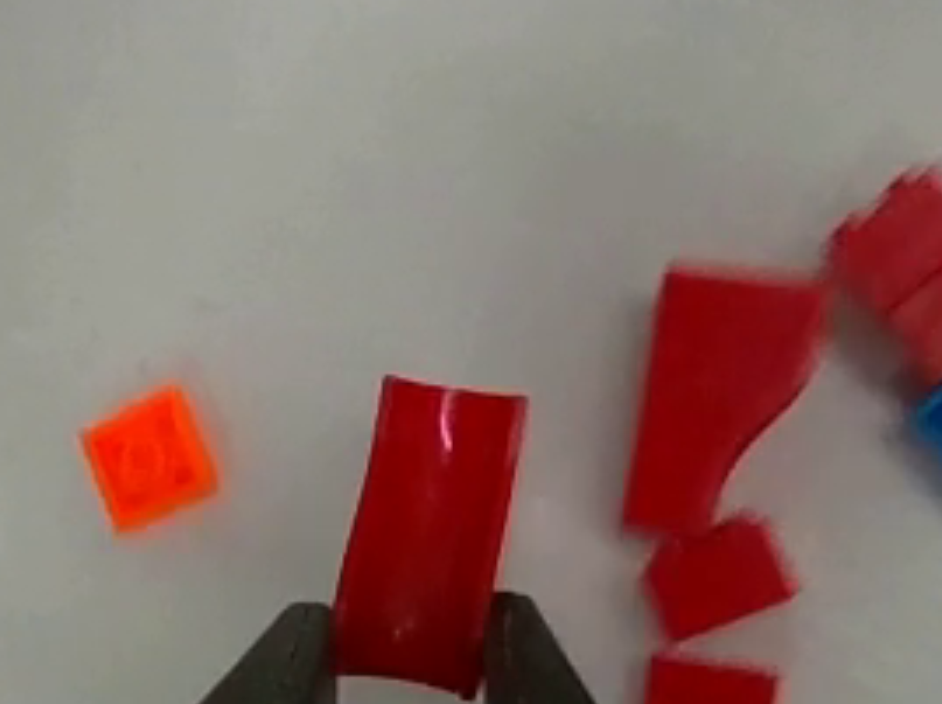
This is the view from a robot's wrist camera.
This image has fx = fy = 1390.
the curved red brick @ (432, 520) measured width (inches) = 0.7
